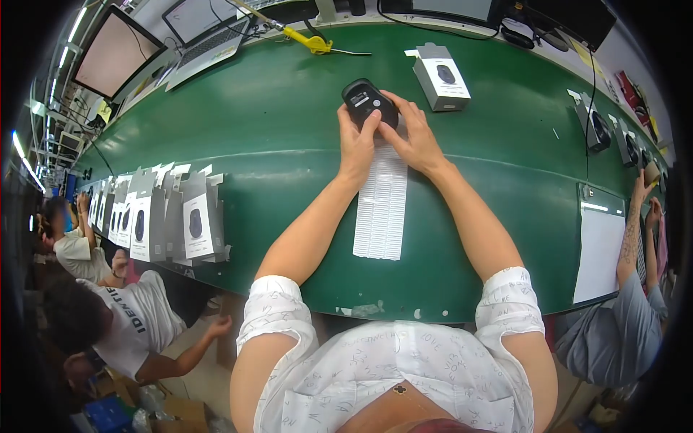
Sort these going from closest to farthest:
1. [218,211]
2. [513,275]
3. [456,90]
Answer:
[513,275], [456,90], [218,211]

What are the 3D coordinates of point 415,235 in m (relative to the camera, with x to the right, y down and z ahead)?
(0.120, 0.029, 0.363)

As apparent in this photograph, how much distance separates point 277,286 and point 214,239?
15.1cm

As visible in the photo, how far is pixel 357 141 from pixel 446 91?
0.688 ft

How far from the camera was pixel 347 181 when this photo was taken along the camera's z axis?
0.325m

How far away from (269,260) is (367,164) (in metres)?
0.210

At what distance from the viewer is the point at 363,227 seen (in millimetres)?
378

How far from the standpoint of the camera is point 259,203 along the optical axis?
0.414 metres

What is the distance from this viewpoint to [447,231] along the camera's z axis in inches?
13.97

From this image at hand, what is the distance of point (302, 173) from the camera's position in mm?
401

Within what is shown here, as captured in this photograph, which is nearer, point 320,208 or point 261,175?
point 320,208

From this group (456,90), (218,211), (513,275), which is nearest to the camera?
(513,275)

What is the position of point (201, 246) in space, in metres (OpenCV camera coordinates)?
(-0.254, 0.051, 0.330)

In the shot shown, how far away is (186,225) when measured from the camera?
33.9 centimetres

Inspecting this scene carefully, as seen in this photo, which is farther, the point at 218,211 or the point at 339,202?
the point at 218,211

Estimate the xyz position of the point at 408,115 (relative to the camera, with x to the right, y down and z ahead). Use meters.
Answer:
(0.096, -0.155, 0.299)

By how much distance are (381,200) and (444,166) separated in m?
0.120

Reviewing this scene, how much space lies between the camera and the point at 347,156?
1.042 feet

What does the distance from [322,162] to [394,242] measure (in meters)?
0.193

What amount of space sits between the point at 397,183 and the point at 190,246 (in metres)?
0.391

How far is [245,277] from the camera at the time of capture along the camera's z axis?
1.360 ft

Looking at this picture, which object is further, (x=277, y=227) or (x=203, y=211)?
(x=277, y=227)

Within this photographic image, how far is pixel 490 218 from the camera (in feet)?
0.910
